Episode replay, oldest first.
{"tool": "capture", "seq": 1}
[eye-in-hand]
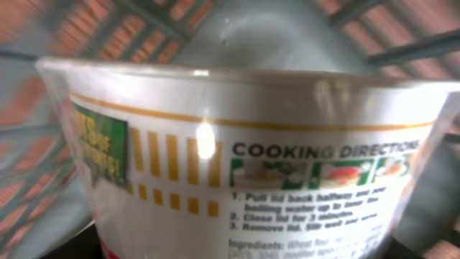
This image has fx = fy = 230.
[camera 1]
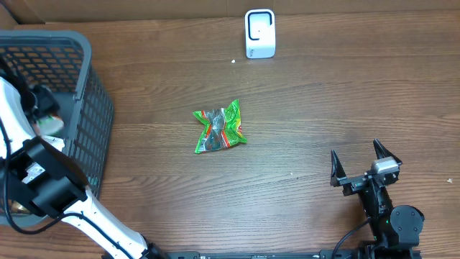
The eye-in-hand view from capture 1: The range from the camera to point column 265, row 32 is 16.4 cm.
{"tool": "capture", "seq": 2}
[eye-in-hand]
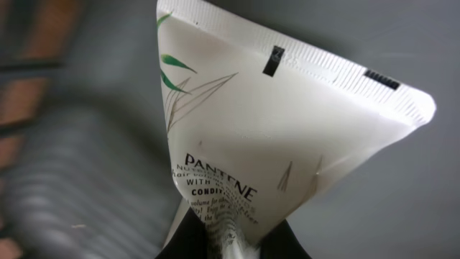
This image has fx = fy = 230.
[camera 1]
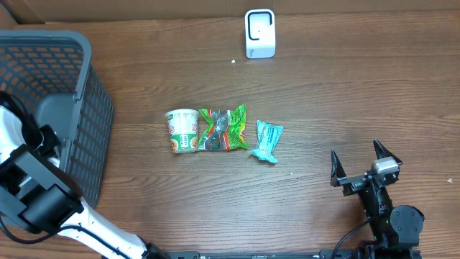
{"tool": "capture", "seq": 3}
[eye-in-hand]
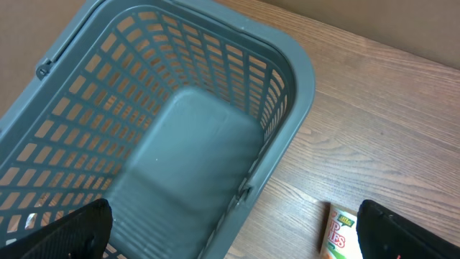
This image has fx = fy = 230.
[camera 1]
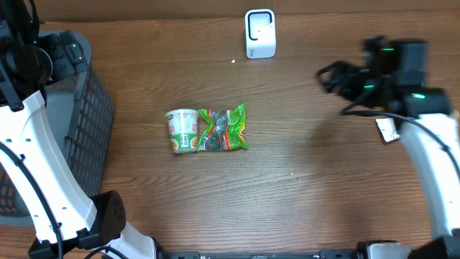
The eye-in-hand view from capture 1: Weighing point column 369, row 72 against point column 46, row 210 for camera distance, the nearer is point column 369, row 72.
